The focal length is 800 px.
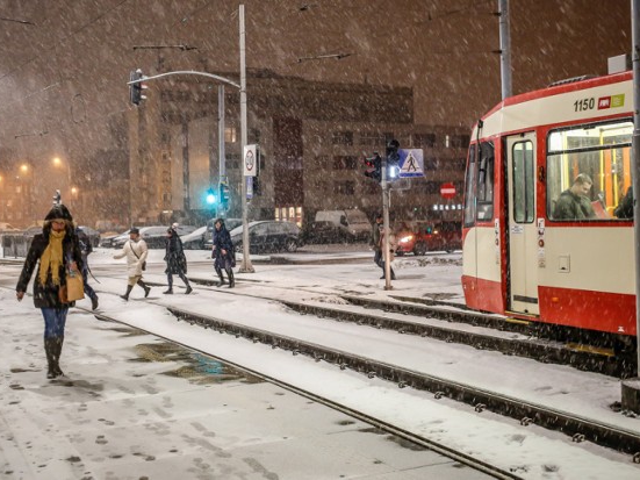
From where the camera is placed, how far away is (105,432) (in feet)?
21.6

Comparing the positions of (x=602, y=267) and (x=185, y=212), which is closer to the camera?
(x=602, y=267)

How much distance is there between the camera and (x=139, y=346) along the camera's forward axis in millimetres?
11180

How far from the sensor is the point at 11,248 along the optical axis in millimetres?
42936

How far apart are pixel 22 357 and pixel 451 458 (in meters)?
6.56

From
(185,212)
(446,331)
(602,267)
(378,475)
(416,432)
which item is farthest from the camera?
(185,212)

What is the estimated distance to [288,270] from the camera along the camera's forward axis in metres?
27.5

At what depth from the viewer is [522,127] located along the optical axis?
10.4m

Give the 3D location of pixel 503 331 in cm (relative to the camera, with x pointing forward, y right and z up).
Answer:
(1184, 273, -136)

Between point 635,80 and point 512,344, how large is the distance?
4.29m

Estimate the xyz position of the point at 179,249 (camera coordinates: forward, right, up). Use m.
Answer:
(18.65, -3.25, -0.22)

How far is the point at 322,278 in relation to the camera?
77.0 feet

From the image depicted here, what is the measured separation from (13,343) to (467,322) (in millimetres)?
6936

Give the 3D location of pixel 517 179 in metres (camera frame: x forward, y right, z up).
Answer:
(10.60, 2.63, 0.80)

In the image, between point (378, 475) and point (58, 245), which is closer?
point (378, 475)

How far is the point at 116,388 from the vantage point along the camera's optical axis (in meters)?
8.36

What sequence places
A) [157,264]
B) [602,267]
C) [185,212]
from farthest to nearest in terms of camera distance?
[185,212], [157,264], [602,267]

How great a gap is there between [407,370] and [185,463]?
134 inches

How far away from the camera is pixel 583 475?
532 centimetres

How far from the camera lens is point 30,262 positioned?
8.99 metres

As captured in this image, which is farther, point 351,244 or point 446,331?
point 351,244

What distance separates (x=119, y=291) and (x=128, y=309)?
4695mm

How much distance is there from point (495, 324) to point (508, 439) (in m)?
6.17
